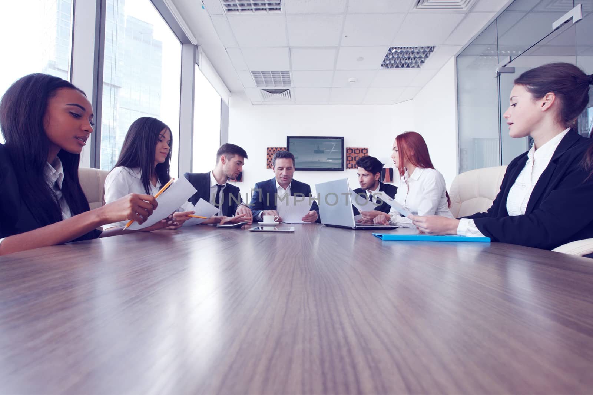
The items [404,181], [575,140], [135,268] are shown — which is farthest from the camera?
[404,181]

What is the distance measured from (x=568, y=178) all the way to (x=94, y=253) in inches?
58.1

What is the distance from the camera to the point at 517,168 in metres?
1.38

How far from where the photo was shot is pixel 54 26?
184cm

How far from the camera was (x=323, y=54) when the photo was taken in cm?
377

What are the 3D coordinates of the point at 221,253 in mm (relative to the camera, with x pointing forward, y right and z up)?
(639, -164, -124)

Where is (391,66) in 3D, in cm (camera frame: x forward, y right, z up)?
(407, 133, 184)

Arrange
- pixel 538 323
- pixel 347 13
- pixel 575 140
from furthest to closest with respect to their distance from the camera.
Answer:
pixel 347 13 > pixel 575 140 > pixel 538 323

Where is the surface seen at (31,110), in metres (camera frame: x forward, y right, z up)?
(1.03, -0.94, 0.31)

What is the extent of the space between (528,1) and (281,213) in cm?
290

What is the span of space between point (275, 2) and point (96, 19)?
5.27 ft

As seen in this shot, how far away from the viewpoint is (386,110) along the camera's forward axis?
5566 millimetres

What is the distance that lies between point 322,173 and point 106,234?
181 inches

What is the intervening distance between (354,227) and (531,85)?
3.32ft

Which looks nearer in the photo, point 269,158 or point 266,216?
point 266,216

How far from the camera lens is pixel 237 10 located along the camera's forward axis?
299 centimetres

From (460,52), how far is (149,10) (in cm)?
362

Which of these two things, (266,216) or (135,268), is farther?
(266,216)

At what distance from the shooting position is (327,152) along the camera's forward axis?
5.52 metres

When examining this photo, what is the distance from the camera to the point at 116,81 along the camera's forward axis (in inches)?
89.1

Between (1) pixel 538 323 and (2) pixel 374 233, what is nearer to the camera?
(1) pixel 538 323

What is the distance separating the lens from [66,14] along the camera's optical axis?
1910mm

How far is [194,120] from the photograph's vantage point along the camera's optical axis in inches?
149
